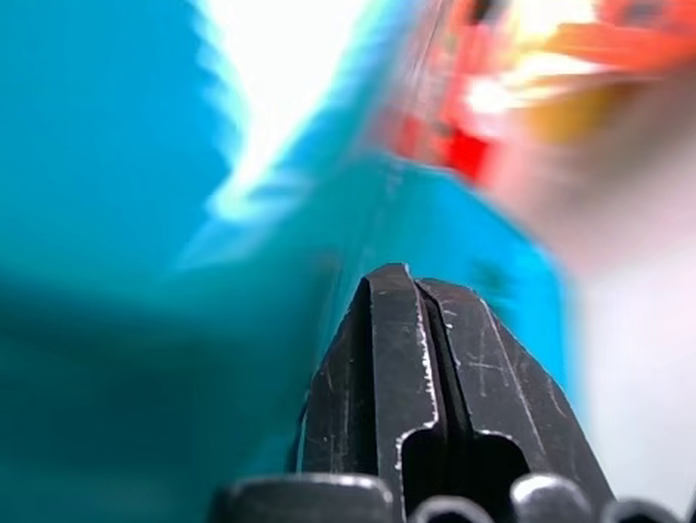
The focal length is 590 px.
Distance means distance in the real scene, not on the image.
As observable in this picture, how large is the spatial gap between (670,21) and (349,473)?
295mm

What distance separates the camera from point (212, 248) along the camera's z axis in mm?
79

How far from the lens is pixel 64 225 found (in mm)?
74

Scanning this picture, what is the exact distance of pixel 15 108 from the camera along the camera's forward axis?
84 mm

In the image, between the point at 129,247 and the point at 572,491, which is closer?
the point at 572,491

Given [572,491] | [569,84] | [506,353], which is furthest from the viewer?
[569,84]

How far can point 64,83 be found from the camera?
91 millimetres

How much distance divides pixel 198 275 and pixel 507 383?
1.59 inches

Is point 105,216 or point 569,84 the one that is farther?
point 569,84

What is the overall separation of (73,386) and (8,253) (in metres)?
0.02

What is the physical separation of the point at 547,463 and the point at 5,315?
6.2cm

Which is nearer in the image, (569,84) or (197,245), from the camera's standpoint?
(197,245)

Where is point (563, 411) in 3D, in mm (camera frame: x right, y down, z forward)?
(24, 17, 64)

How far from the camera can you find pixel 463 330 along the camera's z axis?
74 millimetres

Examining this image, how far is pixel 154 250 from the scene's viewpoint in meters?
0.08

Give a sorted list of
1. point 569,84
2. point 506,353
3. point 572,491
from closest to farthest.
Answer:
point 572,491
point 506,353
point 569,84

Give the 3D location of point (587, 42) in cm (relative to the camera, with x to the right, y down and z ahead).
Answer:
(12.6, -11.6, 30.1)

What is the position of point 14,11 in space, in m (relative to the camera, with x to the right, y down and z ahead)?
(-0.056, -0.042, 0.099)

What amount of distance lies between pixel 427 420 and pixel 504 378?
0.47 inches

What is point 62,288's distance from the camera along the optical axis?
69 mm

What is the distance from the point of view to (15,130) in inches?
3.20

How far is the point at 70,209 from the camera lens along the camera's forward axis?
0.248 ft
